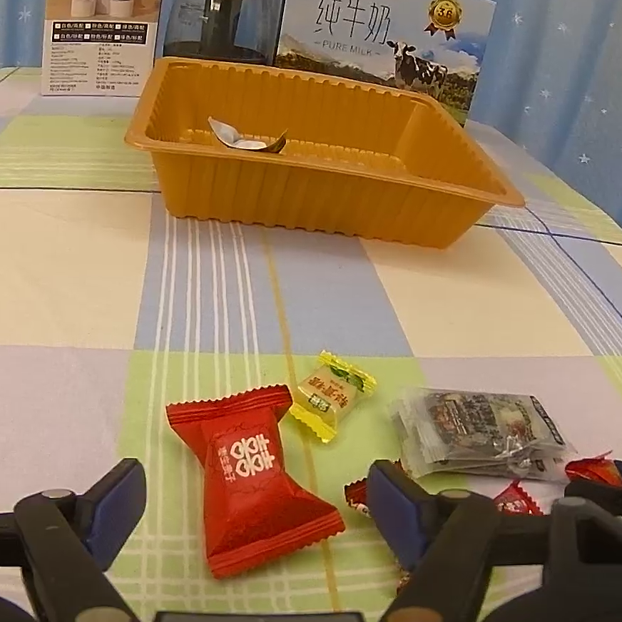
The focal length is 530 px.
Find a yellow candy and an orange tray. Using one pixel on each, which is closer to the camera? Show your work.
Yellow candy: at (330, 391), depth ≈ 23.6 cm
Orange tray: at (362, 189), depth ≈ 33.6 cm
Compare the depths: 23.6 < 33.6
Closer to the camera: yellow candy
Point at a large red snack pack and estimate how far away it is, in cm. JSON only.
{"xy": [259, 513], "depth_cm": 17.6}
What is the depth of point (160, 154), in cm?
31.1
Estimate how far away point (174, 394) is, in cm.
23.8
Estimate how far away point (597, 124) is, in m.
0.770
